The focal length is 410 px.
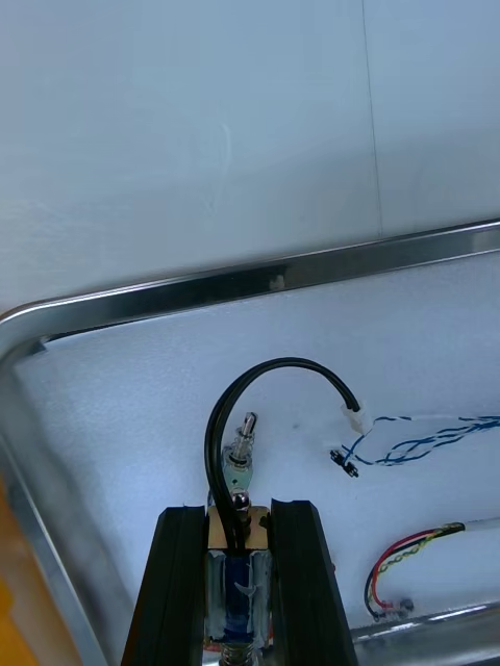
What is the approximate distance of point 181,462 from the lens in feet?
0.626

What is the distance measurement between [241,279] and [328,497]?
0.438ft

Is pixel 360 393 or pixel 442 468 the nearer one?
pixel 360 393

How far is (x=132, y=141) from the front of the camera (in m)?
0.148

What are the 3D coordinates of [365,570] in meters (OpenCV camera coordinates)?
(0.071, 0.141, 0.231)

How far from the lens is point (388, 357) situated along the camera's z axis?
186 millimetres

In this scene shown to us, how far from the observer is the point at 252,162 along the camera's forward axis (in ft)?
0.508

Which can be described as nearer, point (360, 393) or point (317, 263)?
point (317, 263)

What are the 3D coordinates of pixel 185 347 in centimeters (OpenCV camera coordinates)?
(-2.3, 1.0, 17.3)

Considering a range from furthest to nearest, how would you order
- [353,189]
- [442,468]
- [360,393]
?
[442,468] → [360,393] → [353,189]

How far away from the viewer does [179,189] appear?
155 millimetres

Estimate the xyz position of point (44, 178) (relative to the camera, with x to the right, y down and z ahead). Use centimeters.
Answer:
(-7.1, -5.3, 14.8)

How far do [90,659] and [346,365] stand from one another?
0.606 feet

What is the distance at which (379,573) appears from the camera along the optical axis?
9.15 inches

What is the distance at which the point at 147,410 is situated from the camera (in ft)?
0.590

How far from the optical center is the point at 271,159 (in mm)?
155

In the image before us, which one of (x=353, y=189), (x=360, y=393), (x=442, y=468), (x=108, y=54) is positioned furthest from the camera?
(x=442, y=468)

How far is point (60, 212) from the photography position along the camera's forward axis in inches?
6.00

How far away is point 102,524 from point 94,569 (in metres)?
0.021

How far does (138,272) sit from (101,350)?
0.036 metres

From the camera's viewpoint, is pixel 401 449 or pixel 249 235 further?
pixel 401 449

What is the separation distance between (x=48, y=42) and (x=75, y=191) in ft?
0.157

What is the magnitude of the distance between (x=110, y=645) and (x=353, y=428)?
161 millimetres
